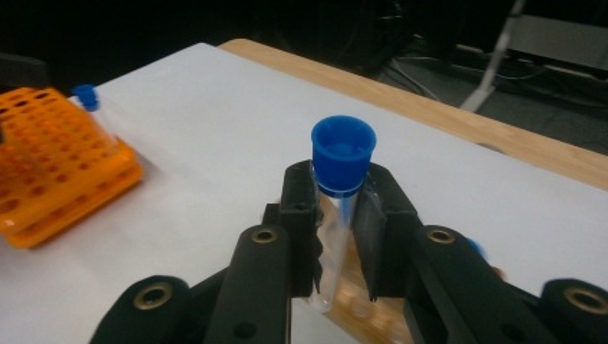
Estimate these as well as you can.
The picture puts the blue-capped tube at 336,207 at a depth of 0.080m.
Looking at point 255,45 and point 52,188, the camera sits closer to point 52,188.
Seen from the camera, of point 135,175 and point 397,36 the further one is point 397,36.
